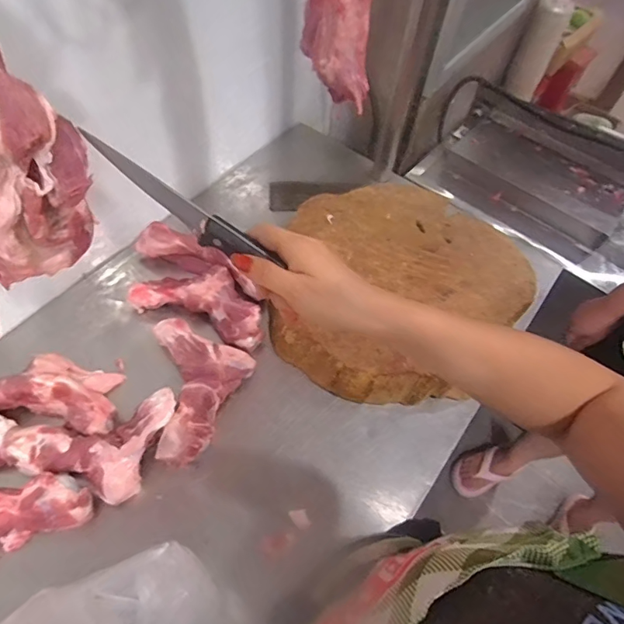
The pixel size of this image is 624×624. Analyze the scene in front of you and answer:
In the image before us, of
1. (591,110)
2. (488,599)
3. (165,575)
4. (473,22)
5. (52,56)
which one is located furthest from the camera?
(591,110)

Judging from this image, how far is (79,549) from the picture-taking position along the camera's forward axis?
0.726 metres

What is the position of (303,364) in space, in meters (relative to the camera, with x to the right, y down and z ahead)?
(-0.017, 0.100, 0.892)

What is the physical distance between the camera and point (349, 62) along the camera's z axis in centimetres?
72.9

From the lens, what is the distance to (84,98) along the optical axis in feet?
2.532

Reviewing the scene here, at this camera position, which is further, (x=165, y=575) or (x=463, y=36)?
(x=463, y=36)

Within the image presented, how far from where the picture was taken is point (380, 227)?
3.360ft

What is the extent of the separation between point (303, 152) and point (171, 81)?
19.70 inches

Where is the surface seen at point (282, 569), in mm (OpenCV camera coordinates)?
(-46, 400, 726)

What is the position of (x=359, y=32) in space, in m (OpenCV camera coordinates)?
(0.071, -0.416, 0.696)

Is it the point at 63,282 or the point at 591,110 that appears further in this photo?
the point at 591,110

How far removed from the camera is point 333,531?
29.60 inches

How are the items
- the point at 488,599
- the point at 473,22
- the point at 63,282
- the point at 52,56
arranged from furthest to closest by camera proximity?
the point at 473,22 > the point at 63,282 > the point at 52,56 > the point at 488,599

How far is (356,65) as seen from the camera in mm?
728

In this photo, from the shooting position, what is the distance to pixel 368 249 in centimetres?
99.1

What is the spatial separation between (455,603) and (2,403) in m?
0.793

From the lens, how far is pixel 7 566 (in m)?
0.698

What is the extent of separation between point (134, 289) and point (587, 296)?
102.4 centimetres

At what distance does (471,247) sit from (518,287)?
0.128 m

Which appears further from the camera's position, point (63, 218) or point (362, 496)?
point (362, 496)

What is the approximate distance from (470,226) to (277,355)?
0.515m

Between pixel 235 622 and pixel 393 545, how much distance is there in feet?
0.735

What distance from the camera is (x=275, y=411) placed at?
0.875m
